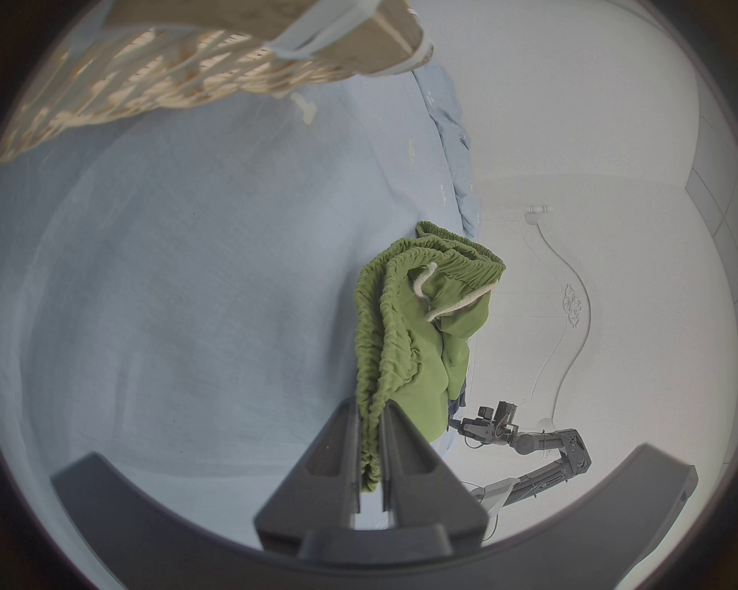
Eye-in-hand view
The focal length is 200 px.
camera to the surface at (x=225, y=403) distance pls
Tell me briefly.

The surface at (x=225, y=403) sits about 6.3 centimetres away.

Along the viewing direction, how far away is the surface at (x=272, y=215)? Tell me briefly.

About 8.2 centimetres from the camera.

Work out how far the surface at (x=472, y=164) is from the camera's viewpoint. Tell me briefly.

137.3 centimetres.

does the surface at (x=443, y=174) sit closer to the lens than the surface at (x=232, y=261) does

Nope.

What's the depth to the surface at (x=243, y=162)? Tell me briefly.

Depth: 6.6 centimetres.

